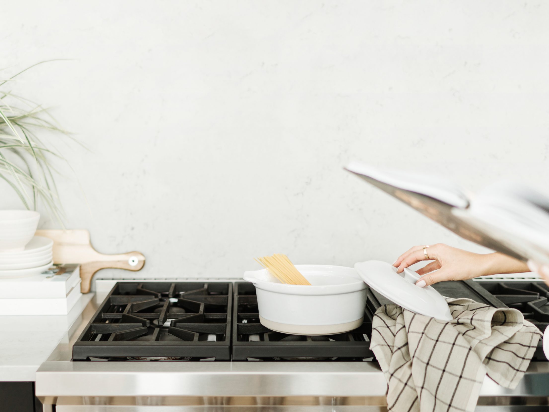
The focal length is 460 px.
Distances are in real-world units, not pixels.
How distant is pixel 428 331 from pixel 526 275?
0.79 meters

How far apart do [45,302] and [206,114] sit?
2.10 ft

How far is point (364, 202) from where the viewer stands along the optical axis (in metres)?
1.36

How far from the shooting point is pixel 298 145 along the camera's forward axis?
1.33m

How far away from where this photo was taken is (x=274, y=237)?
137 centimetres

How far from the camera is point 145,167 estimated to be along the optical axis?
1321mm

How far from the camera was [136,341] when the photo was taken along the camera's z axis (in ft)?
3.03

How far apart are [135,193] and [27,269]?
0.34 metres

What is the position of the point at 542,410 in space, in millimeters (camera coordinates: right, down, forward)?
(514, 392, 871)

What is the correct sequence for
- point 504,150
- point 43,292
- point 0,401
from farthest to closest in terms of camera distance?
point 504,150 > point 43,292 > point 0,401

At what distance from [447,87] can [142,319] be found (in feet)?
3.39

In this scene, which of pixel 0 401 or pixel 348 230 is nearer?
pixel 0 401

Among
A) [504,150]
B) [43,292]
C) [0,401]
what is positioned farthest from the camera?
[504,150]

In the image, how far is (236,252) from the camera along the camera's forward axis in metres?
1.36

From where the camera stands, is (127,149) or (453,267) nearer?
(453,267)

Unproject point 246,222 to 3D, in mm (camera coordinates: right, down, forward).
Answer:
(-82, 49, 1357)

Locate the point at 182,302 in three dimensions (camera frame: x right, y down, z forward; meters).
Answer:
(-0.23, 0.24, 1.16)

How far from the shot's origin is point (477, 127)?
52.7 inches

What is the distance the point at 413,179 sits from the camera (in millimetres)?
530

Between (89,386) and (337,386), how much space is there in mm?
447

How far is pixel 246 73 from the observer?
130 centimetres

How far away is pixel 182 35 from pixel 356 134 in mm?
565
